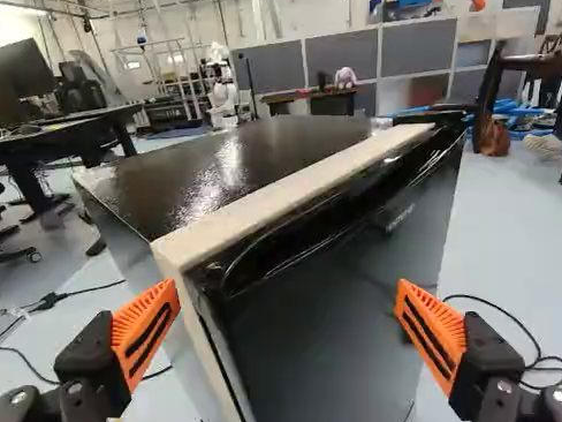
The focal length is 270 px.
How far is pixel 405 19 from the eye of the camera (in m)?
3.25

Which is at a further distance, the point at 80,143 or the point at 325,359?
the point at 80,143

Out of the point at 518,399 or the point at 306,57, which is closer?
the point at 518,399

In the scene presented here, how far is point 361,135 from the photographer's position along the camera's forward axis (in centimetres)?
41.6

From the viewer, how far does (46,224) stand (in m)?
2.44

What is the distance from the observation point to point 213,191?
283mm

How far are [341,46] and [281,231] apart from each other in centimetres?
361.6

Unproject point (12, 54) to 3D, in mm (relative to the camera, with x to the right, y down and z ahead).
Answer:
(-1446, -839, 1510)

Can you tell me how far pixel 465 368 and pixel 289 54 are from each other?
11.679 ft

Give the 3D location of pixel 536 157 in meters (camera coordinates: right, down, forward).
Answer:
(2.188, -0.458, 2.295)

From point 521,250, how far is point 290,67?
2864mm

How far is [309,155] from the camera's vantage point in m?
0.36

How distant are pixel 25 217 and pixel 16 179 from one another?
362 mm

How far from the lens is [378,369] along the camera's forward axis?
41.9 centimetres

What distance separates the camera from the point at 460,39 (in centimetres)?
315.7

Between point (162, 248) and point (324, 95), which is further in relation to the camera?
point (324, 95)

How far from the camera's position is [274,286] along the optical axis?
19.6 cm
